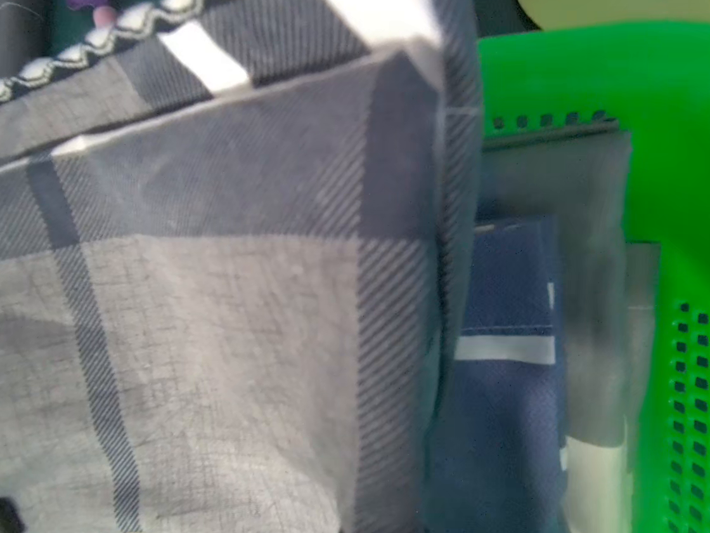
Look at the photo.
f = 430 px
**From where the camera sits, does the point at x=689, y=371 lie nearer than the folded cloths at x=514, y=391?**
No.

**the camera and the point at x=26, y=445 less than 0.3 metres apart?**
Yes.

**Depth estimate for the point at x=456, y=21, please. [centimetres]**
Approximately 6.3 centimetres.

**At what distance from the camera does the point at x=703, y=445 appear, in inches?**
Somewhere near 5.8 inches.

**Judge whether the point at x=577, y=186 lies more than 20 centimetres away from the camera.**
No.

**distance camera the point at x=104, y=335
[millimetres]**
Close to 123 millimetres.

